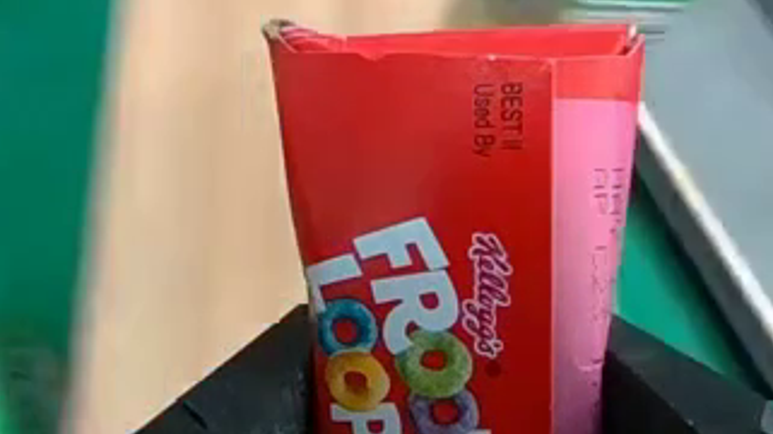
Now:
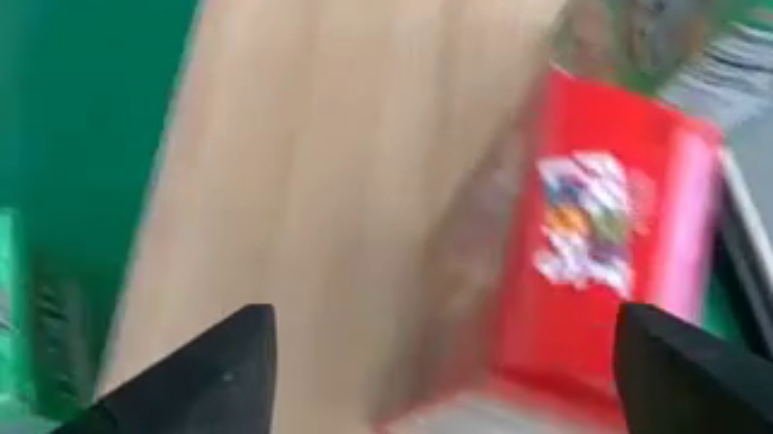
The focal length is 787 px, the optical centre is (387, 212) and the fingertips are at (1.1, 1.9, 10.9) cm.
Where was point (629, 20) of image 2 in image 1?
[497, 9]
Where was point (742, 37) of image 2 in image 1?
[583, 7]
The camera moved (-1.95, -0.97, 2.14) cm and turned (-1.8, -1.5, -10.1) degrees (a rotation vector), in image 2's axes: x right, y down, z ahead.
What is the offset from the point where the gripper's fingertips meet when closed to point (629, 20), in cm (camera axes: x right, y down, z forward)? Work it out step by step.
In image 1: (497, 9)
Lens distortion: small
With the camera's turn undone = (497, 9) rotated by (1.8, 1.5, 10.1) degrees = (556, 6)
Shift in x = 556 − 629 = -73 px
Pixels from centre = 556 − 387 = 169 px
Depth = (focal length × move right − pixels from centre × move ahead) / shift = (787 × (-1.95) − 169 × 2.14) / (-73) = (-1534.65 − 361.66) / (-73) = -1896.31 / (-73) = 26.0 cm
Right of the camera = (x − centre x) × depth / focal length = (629 − 387) × 26.0 / 787 = 8.0 cm
Down from the camera = (y − centre y) × depth / focal length = (20 − 212) × 26.0 / 787 = -6.3 cm
Offset = (right, down, depth) − fingertips = (8.0, -6.3, 26.0) − (1.1, 1.9, 10.9) = (6.9, -8.2, 15.1) cm
Between the fingers? no
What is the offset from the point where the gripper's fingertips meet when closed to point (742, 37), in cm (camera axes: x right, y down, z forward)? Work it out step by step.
In image 1: (583, 7)
Lens distortion: small
With the camera's turn undone = (583, 7) rotated by (1.8, 1.5, 10.1) degrees = (642, 19)
Shift in x = 642 − 742 = -100 px
Pixels from centre = 642 − 387 = 255 px
Depth = (focal length × move right − pixels from centre × move ahead) / shift = (787 × (-1.95) − 255 × 2.14) / (-100) = (-1534.65 − 545.7) / (-100) = -2080.35 / (-100) = 20.8 cm
Right of the camera = (x − centre x) × depth / focal length = (742 − 387) × 20.8 / 787 = 9.4 cm
Down from the camera = (y − centre y) × depth / focal length = (37 − 212) × 20.8 / 787 = -4.6 cm
Offset = (right, down, depth) − fingertips = (9.4, -4.6, 20.8) − (1.1, 1.9, 10.9) = (8.3, -6.5, 9.9) cm
Between the fingers? no
